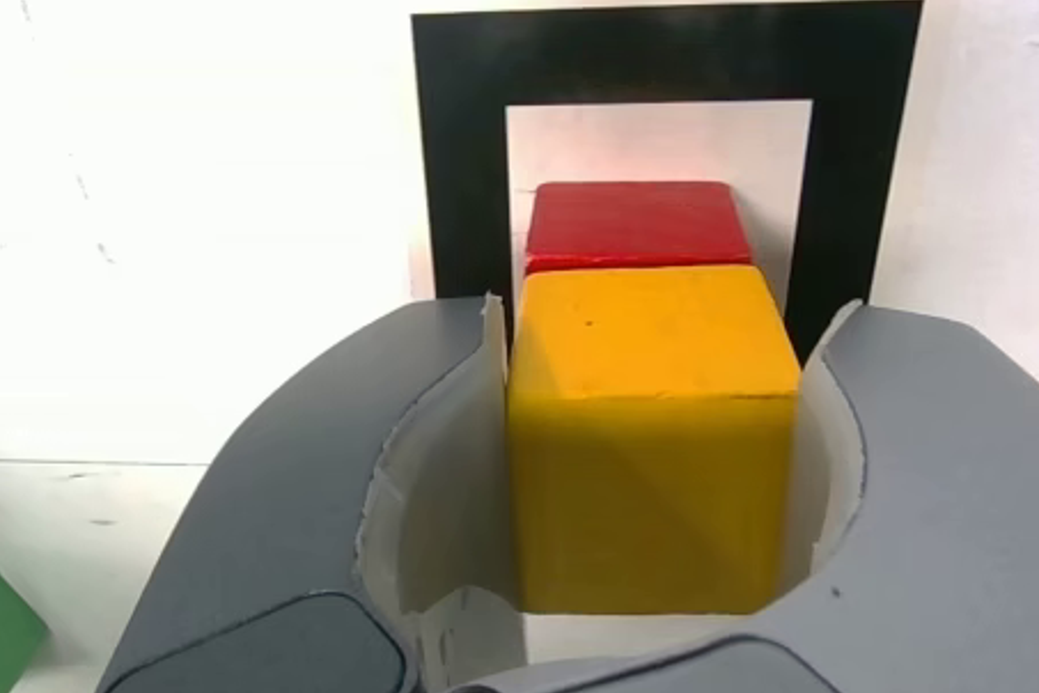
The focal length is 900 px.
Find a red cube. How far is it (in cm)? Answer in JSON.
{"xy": [636, 223], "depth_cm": 16.1}
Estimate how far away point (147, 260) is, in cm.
20.8
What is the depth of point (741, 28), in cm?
17.2
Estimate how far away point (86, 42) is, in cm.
18.3
